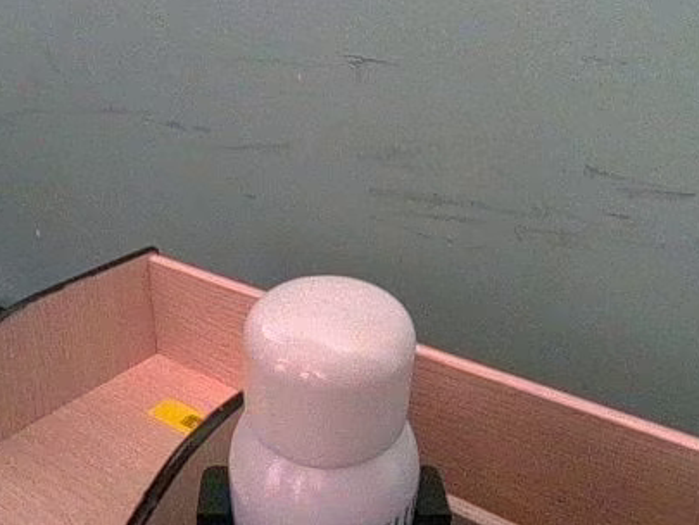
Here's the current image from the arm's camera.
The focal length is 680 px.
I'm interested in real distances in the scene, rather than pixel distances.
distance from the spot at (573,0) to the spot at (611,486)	0.173 meters
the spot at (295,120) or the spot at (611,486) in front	The spot at (611,486)
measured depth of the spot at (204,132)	0.375 meters
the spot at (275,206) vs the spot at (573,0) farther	The spot at (275,206)
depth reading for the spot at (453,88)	0.296 meters
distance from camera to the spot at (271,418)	0.127 meters
